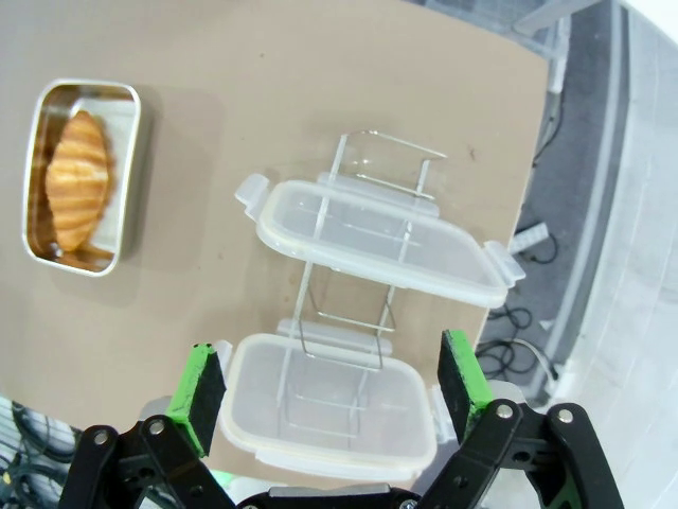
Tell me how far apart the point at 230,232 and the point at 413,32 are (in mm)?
280

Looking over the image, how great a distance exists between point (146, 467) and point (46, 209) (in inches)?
14.70

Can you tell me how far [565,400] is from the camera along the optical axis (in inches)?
53.92

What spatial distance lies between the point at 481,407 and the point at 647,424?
1.360 m

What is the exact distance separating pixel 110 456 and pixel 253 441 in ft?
0.664

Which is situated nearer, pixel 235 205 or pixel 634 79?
pixel 235 205

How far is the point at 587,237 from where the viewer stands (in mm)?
1380

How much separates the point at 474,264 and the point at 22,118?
0.513 m

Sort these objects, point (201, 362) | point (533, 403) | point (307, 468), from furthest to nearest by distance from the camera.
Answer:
point (533, 403)
point (307, 468)
point (201, 362)

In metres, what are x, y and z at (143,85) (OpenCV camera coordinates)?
(-0.204, -0.181, 0.335)

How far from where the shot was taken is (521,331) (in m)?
1.451

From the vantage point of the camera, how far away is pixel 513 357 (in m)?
1.477

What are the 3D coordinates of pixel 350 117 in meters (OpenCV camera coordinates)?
(0.010, -0.141, 0.361)

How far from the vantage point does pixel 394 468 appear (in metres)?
0.272

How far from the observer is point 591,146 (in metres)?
1.291

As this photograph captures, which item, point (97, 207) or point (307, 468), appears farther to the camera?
point (97, 207)

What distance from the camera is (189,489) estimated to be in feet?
0.230

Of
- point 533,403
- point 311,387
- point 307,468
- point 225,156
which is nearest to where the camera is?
point 307,468

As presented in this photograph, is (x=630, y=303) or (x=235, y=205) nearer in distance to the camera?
(x=235, y=205)

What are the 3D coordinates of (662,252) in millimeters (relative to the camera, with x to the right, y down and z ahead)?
(1122, -27, 1001)

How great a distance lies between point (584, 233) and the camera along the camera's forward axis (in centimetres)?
137.5

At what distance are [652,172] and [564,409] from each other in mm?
1540

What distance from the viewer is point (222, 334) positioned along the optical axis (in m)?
0.403
